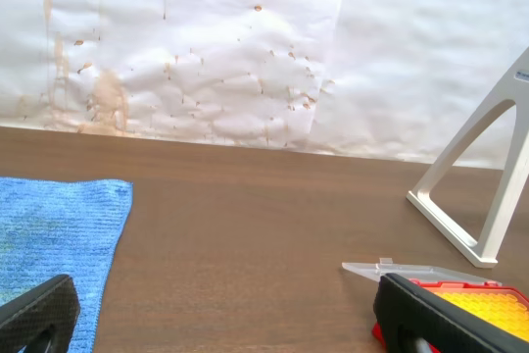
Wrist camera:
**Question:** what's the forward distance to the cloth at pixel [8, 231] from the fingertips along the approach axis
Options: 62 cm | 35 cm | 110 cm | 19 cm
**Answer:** 19 cm

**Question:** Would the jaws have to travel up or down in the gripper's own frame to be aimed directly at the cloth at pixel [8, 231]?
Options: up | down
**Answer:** down

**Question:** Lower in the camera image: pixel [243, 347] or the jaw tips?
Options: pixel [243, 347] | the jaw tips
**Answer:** pixel [243, 347]

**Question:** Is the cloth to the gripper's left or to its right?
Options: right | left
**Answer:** left

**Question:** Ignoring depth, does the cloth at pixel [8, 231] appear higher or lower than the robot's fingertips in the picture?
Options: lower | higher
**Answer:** higher

